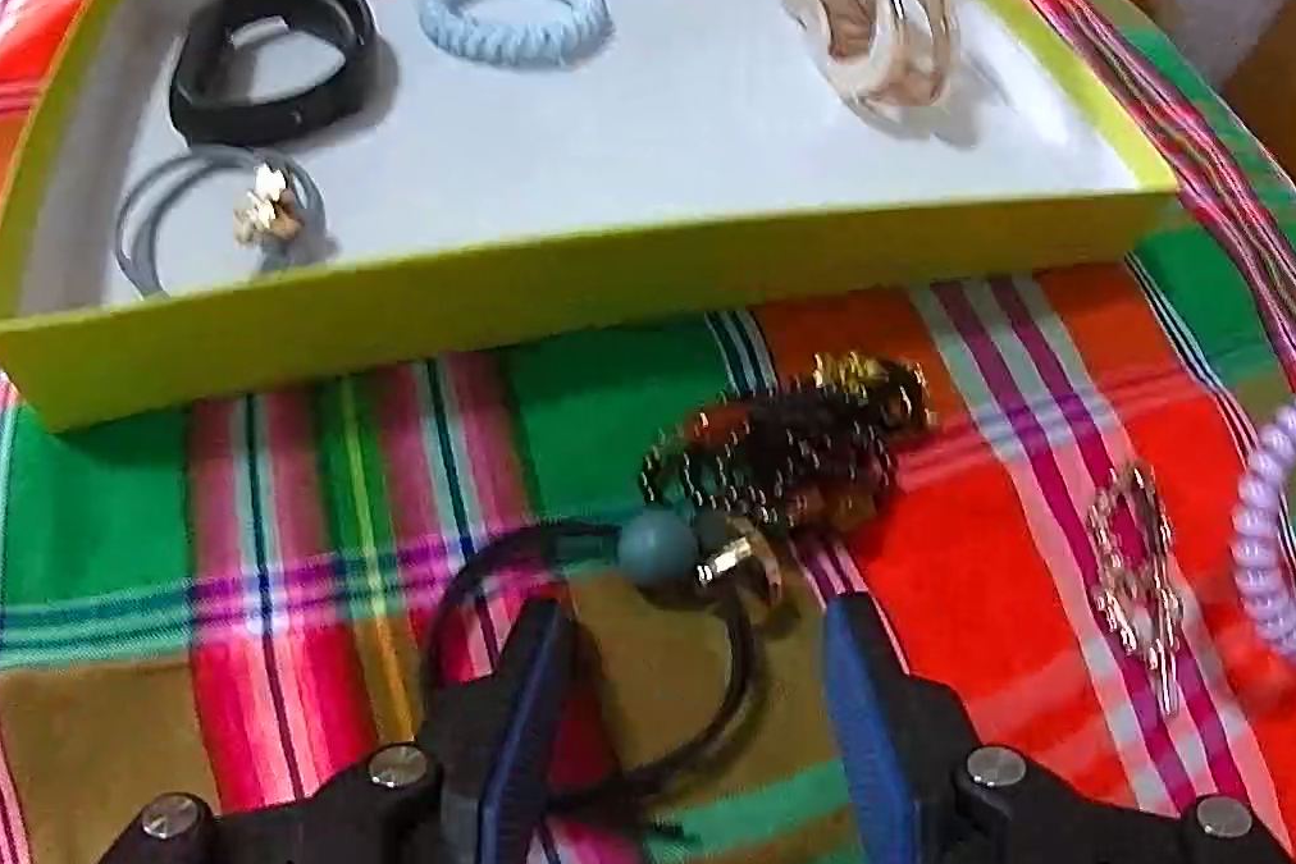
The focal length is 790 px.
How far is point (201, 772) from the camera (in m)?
0.099
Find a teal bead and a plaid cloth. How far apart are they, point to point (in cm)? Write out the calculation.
Teal bead: at (657, 547), depth: about 12.4 cm
Plaid cloth: at (167, 609), depth: about 11.0 cm
Gap across the image: about 8.6 cm
Depth gap = 12.4 - 11.0 = 1.4 cm
Distance = sqrt(gap across the image^2 + depth gap^2) = sqrt(8.6^2 + 1.4^2) = 8.7 cm
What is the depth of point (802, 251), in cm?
15.1
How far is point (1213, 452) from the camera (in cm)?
17.8
